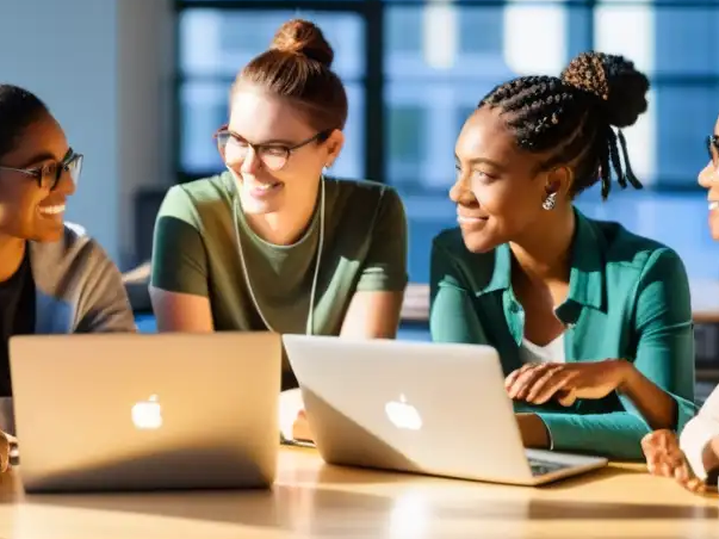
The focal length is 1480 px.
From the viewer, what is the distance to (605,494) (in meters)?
1.93

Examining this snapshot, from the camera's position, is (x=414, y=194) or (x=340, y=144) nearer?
(x=340, y=144)

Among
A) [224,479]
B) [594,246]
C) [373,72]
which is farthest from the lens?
[373,72]

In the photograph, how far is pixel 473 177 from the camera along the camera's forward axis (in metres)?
2.35

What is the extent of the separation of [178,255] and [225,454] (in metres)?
0.75

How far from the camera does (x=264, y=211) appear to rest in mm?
2555

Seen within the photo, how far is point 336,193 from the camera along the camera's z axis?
105 inches

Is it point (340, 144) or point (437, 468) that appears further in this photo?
point (340, 144)

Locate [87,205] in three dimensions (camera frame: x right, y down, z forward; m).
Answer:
(-1.36, -0.32, 7.35)

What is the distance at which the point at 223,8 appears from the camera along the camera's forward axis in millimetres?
8828

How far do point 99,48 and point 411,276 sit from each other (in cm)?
228

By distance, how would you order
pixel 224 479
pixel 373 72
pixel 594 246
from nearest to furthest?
pixel 224 479 < pixel 594 246 < pixel 373 72

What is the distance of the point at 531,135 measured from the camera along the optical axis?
2.35m

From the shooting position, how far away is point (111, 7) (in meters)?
7.24

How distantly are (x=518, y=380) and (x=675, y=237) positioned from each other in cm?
720

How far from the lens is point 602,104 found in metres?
2.48

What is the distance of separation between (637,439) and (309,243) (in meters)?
0.73

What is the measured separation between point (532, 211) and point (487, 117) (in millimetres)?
169

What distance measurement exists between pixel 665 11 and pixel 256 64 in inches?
269

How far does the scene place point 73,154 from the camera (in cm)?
242

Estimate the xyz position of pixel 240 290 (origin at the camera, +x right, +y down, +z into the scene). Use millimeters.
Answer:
(-212, 37, 2631)

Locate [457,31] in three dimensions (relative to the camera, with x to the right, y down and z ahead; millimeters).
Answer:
(589, -1433, 8940)
